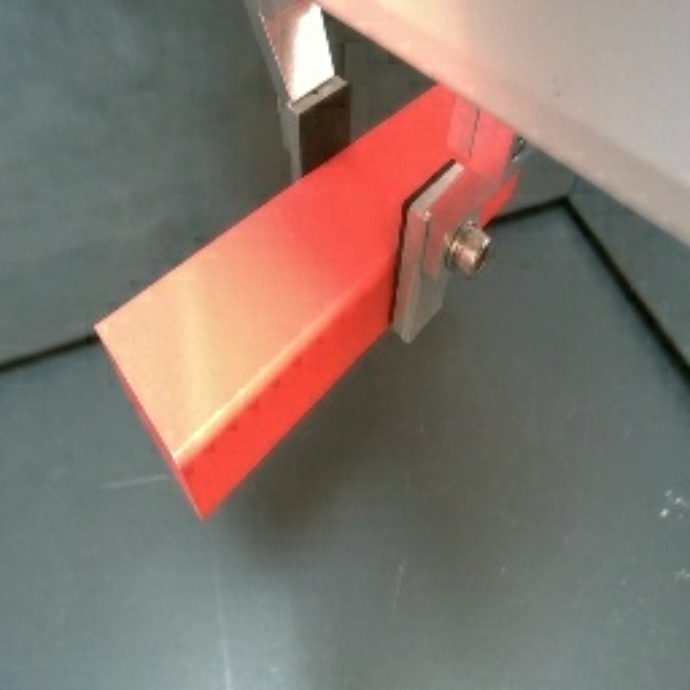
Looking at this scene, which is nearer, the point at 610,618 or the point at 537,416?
the point at 610,618

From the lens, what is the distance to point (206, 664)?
0.163m

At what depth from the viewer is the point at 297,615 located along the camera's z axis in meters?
0.171

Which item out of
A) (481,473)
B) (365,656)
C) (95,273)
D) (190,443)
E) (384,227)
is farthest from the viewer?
(95,273)

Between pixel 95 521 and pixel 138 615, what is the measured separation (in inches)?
1.56

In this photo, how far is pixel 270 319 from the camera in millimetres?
114

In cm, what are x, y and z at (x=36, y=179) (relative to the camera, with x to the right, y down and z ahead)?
(-14.9, -6.3, 20.7)

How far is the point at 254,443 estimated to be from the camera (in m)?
0.113

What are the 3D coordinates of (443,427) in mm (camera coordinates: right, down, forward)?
(53, 30, 211)

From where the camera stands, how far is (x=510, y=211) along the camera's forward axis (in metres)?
0.271

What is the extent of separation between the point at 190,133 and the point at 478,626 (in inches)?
8.69

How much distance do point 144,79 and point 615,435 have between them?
0.272 meters

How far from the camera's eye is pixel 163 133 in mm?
216

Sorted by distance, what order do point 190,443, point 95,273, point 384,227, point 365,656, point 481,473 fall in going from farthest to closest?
point 95,273 > point 481,473 > point 365,656 > point 384,227 > point 190,443

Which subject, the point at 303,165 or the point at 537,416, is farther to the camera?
the point at 537,416

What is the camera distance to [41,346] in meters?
0.220

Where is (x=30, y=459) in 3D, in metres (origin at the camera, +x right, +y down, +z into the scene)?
(-0.146, 0.040, 0.200)

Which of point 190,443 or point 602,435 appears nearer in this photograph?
point 190,443

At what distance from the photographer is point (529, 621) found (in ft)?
0.561

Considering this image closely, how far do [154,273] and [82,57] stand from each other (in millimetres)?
83

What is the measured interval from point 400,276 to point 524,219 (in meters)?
0.190

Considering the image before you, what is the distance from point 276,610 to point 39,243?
0.179 meters

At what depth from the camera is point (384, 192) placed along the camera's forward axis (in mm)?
142
